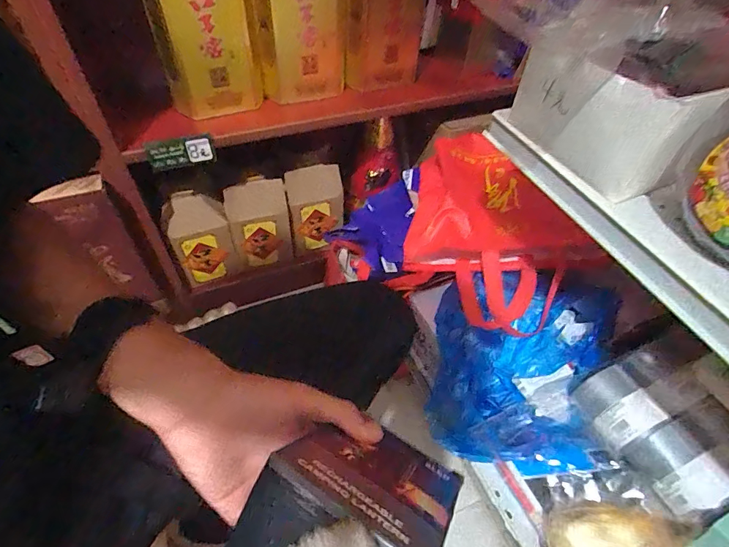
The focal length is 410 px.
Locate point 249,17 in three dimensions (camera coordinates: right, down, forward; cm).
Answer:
(-17.5, -39.1, 62.7)

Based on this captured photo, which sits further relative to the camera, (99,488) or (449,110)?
(449,110)

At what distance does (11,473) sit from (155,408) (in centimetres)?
15.2

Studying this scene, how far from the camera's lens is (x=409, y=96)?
757 mm

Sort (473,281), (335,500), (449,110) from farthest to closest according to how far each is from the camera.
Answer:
1. (449,110)
2. (473,281)
3. (335,500)

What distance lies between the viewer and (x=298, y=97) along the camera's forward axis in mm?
723

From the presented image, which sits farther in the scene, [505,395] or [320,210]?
[320,210]

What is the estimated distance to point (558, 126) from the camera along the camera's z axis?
1.296 feet

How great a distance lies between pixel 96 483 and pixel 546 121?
52.7cm

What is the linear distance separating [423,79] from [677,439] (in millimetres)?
683

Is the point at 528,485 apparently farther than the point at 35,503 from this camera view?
Yes

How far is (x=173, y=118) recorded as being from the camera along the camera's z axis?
68.3cm

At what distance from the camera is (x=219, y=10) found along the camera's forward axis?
590 mm

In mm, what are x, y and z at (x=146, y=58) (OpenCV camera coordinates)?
(-330, -327, 624)

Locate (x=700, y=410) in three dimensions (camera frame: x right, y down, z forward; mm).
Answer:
(391, 160, 479)

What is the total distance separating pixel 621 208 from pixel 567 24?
0.621 ft

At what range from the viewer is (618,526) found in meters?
0.452

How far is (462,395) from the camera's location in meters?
0.586

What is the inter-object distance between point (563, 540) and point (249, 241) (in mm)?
719

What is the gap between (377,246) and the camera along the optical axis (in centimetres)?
80.7

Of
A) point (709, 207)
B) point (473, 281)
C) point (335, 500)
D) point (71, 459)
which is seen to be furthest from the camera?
point (473, 281)

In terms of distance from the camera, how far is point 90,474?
351mm

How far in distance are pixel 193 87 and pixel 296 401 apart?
577 mm
